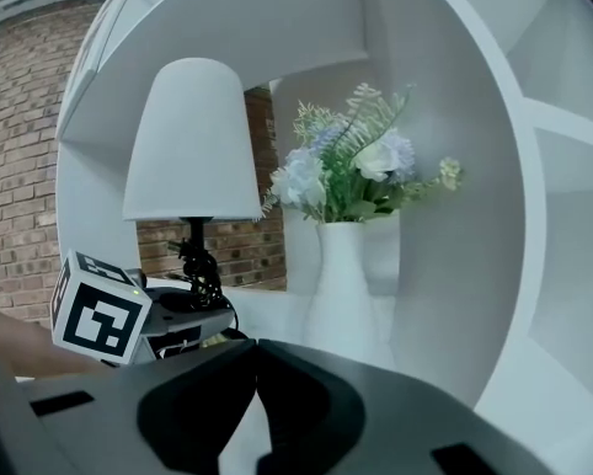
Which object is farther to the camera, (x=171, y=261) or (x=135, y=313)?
(x=171, y=261)

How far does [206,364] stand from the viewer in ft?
0.206

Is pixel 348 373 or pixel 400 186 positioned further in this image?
pixel 400 186

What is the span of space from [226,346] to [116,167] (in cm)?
63.8

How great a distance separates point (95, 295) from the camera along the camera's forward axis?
7.8 cm

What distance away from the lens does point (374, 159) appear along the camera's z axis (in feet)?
0.444

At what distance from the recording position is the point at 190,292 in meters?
0.217

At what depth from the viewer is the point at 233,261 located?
75.6 centimetres

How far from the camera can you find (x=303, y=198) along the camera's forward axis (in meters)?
0.175

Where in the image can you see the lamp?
(185,143)

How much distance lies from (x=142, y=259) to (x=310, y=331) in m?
0.662

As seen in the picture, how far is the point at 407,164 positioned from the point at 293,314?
280mm

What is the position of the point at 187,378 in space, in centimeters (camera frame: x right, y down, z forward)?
(-3.9, 5.3, 5.1)

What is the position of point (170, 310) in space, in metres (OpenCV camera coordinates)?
(-0.133, 0.078, 0.160)

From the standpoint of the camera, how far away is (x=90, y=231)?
1.018ft

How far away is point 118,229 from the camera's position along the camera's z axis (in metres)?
0.394

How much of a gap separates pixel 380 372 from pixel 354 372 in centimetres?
1.1

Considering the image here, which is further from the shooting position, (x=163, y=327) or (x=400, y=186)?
(x=400, y=186)
